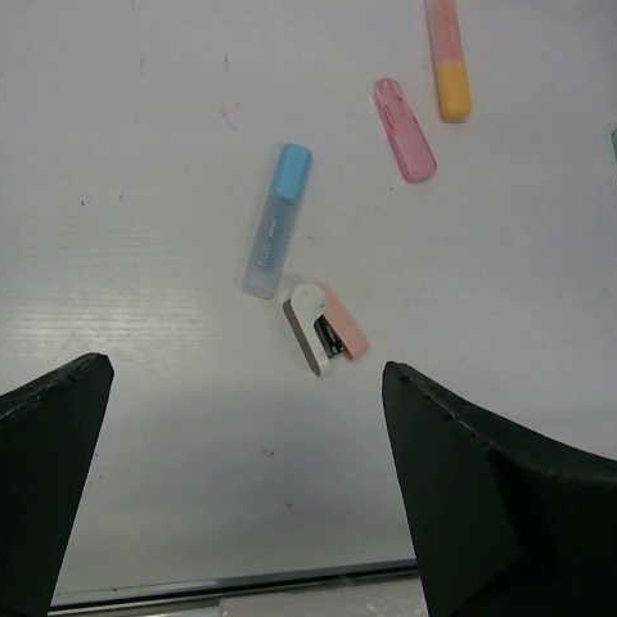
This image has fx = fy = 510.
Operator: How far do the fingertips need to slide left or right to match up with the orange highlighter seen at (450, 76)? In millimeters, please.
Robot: Just about 151mm right.
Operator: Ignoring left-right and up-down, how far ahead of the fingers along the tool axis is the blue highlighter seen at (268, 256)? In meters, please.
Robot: Around 0.180m forward.
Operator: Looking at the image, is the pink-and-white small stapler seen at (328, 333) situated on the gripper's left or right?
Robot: right
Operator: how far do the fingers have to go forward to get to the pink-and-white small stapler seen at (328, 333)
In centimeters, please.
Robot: Estimated 13.1cm.
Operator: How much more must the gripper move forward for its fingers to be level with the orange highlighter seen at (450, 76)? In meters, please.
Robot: Looks like 0.316m.
